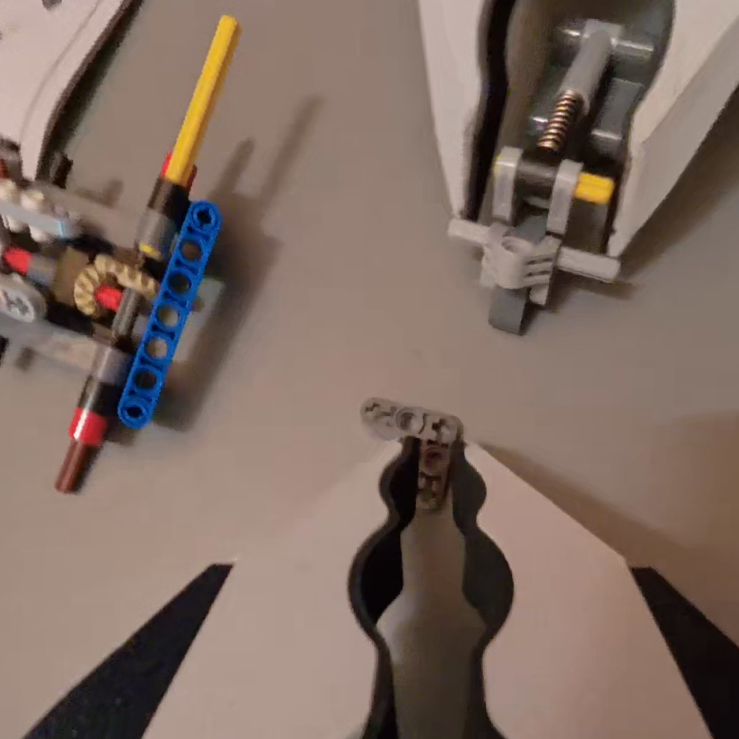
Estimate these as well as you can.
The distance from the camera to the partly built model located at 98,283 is 0.177 meters.
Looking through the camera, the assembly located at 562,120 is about 0.143 meters away.
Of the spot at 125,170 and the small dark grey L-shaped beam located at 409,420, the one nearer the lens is the small dark grey L-shaped beam located at 409,420.
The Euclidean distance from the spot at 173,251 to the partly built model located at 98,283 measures 0.028 meters.
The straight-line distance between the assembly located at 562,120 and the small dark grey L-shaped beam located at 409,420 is 0.071 meters.
